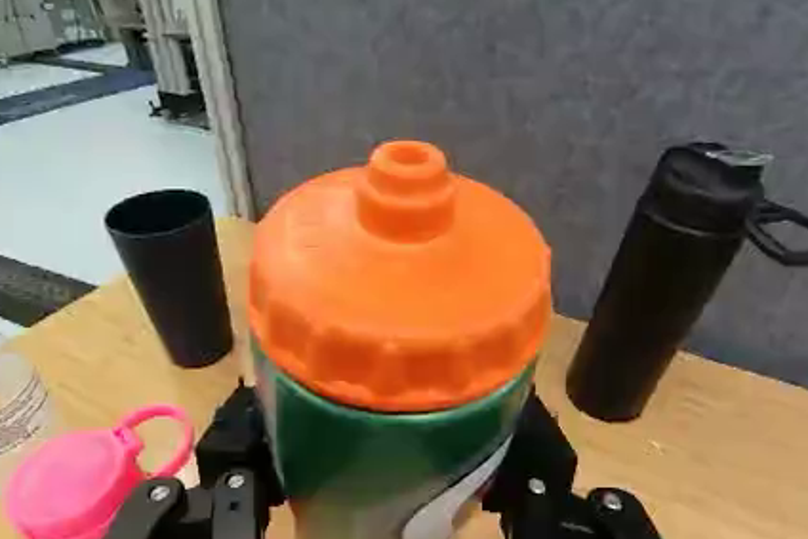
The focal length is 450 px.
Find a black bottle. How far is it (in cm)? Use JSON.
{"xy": [704, 202], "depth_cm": 29.7}
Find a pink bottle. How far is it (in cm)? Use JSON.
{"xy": [65, 494], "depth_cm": 19.6}
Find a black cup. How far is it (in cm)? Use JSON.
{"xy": [149, 237], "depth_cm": 37.5}
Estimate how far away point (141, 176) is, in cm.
258.0
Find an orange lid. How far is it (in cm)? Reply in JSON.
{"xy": [399, 279], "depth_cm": 7.8}
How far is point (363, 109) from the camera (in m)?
0.570
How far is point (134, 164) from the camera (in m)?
2.694
